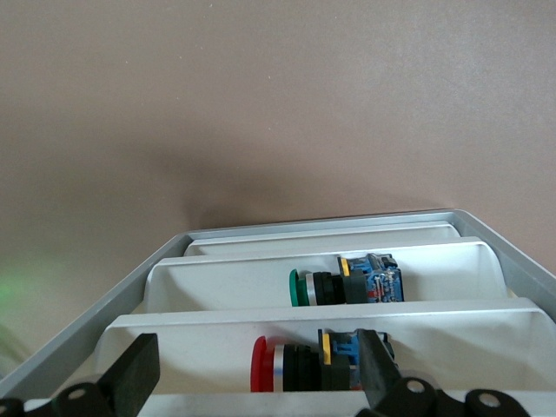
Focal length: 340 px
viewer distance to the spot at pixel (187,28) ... 30 centimeters
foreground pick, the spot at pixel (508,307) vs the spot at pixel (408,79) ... the spot at pixel (508,307)
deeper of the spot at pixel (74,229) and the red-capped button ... the spot at pixel (74,229)
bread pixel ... not found
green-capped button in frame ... Y
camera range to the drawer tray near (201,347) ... 20 centimeters
